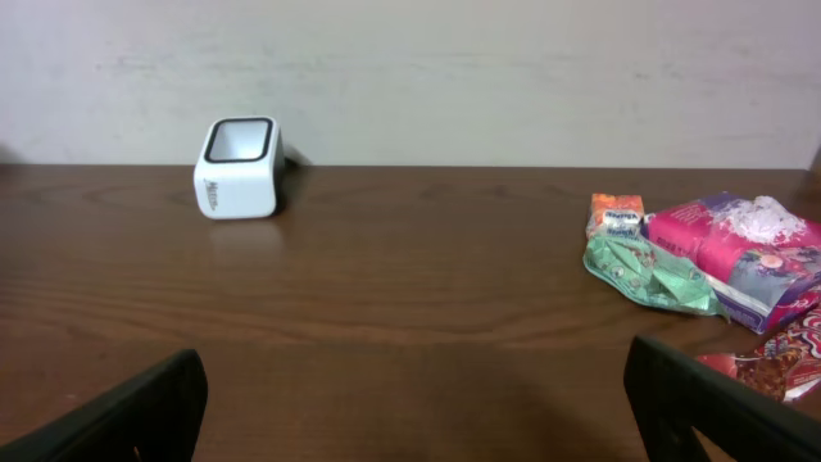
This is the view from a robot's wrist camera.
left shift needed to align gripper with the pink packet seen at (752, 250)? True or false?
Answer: False
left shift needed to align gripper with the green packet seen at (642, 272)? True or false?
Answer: False
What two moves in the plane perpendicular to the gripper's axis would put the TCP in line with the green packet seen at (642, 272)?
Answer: 19.9 centimetres right and 10.9 centimetres down
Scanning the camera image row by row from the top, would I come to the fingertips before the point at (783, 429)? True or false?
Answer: True
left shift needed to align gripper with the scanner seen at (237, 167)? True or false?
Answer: True
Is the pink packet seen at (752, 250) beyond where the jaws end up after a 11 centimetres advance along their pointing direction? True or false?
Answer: True
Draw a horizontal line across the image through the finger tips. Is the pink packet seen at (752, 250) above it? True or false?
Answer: True
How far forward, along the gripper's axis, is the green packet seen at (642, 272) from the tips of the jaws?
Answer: 23.5 centimetres
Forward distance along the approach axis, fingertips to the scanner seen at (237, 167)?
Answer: 37.9 centimetres
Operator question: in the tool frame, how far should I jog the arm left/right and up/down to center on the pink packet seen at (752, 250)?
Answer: 27.4 centimetres right and 8.1 centimetres down
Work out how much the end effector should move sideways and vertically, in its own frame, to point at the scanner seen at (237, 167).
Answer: 19.2 centimetres left and 5.9 centimetres down
